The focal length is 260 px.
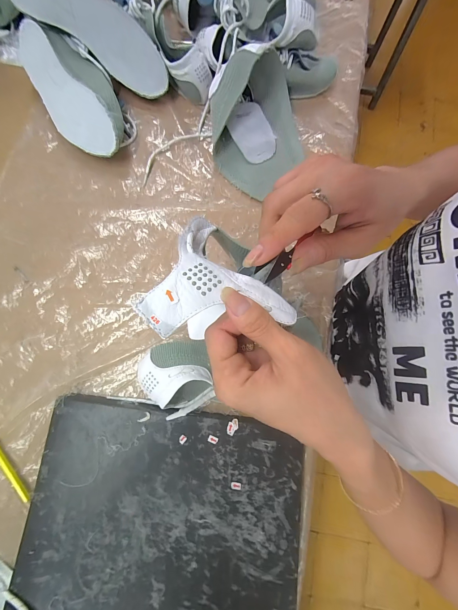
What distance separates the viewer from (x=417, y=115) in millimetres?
1311

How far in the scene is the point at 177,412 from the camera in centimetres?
30.9

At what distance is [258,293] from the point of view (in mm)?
170

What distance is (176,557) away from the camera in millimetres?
278

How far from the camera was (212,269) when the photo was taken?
170 mm

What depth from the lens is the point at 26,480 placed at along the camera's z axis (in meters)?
0.300

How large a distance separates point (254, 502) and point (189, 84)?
593mm

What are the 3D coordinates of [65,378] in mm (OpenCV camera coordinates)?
(-206, 93, 321)

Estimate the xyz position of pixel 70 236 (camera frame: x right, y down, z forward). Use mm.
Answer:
(-231, -100, 371)

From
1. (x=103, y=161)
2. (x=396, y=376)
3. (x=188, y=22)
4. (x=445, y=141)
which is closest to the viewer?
(x=396, y=376)

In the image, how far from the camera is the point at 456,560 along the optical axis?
21.0 cm

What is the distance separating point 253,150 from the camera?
1.311ft

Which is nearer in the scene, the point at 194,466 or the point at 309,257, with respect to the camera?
the point at 309,257

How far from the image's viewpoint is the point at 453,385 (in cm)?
17.8

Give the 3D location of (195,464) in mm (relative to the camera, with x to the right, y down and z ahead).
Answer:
(-39, 188, 300)

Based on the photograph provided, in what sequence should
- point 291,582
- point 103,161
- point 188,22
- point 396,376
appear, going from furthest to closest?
point 188,22
point 103,161
point 291,582
point 396,376

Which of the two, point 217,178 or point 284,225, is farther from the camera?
point 217,178

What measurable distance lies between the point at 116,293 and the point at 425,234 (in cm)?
35.6

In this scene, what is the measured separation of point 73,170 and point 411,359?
50.0cm

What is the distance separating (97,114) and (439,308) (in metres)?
0.482

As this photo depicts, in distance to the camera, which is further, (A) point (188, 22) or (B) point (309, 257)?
(A) point (188, 22)

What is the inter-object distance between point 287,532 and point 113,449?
0.220 meters

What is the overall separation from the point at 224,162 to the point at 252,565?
526 mm
